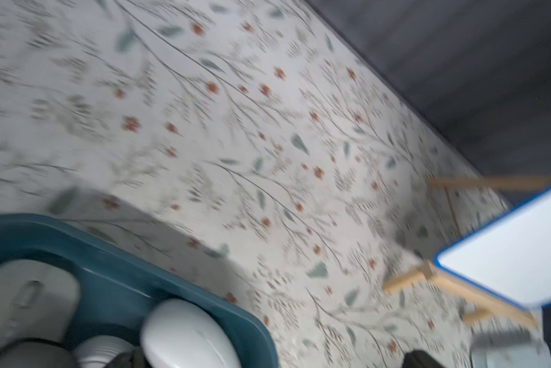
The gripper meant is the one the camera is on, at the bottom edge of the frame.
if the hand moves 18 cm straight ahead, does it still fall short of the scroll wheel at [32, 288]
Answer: No
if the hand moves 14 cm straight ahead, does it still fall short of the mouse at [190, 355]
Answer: No
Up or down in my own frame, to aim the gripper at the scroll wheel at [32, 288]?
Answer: Go down.
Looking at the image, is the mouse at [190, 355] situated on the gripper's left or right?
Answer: I'm going with left.
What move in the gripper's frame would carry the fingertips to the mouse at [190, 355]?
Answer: You'd move 5.9 cm to the left, 9.9 cm down and 7.7 cm forward.
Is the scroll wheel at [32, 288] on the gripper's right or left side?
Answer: I'd say left.
